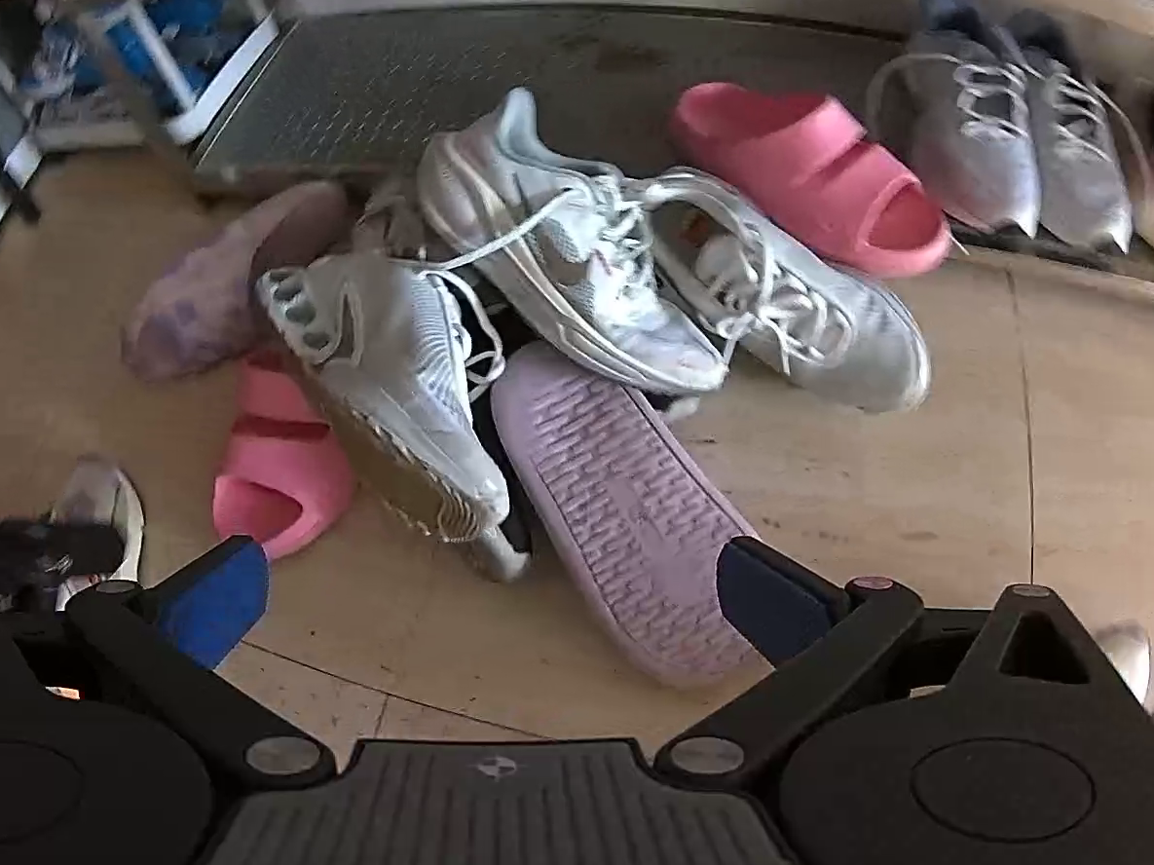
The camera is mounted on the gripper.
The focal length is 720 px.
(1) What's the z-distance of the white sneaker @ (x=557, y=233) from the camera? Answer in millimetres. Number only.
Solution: 418
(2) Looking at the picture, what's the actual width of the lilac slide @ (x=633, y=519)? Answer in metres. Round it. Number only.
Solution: 0.10
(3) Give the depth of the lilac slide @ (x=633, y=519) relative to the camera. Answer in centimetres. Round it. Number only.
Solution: 41
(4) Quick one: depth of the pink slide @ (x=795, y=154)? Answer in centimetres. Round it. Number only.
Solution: 49
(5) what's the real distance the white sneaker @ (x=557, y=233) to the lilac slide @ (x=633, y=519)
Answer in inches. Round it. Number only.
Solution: 7
